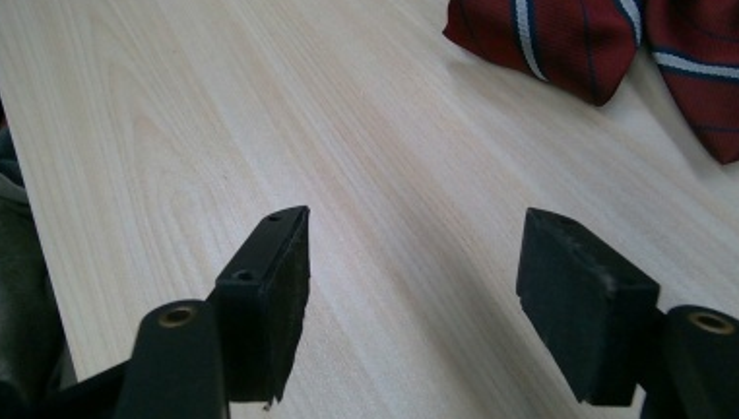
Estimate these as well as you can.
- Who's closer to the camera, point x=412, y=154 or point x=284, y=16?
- point x=412, y=154
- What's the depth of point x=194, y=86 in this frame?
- around 20.3 cm
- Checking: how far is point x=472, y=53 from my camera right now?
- around 16.7 cm
